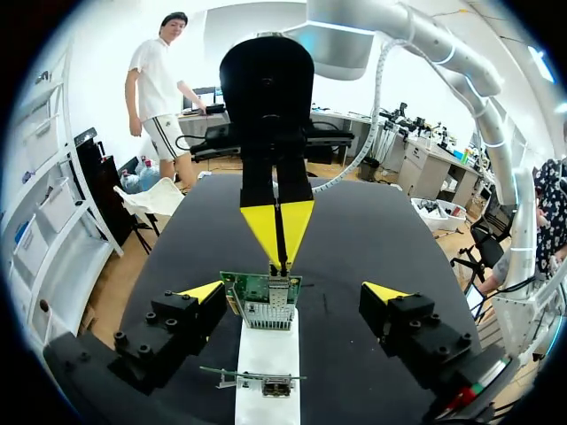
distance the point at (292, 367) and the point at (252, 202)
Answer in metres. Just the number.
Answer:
0.217
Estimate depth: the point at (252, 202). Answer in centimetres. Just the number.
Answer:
12.3
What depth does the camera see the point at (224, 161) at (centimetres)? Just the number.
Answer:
252.2
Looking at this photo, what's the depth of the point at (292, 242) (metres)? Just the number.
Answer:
0.119
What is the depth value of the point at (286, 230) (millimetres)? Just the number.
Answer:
119
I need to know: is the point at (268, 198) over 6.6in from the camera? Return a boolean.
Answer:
False
